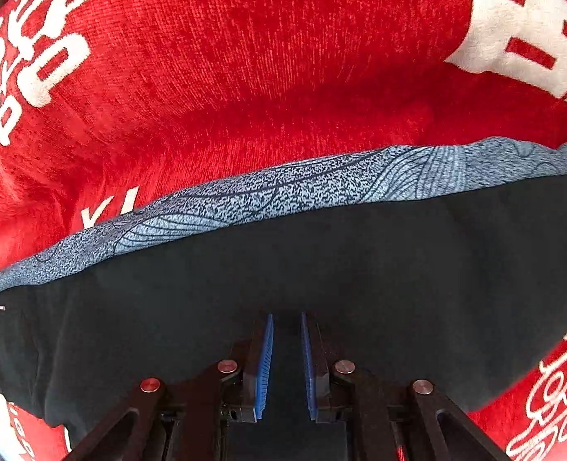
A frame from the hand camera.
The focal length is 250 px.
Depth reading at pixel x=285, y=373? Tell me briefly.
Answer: 11.0 centimetres or so.
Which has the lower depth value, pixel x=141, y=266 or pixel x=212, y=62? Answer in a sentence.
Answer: Pixel x=212, y=62 is nearer.
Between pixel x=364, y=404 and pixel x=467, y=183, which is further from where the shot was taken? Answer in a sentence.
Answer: Pixel x=467, y=183 is more distant.
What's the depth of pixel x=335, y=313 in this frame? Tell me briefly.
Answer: Looks like 12.2 centimetres.
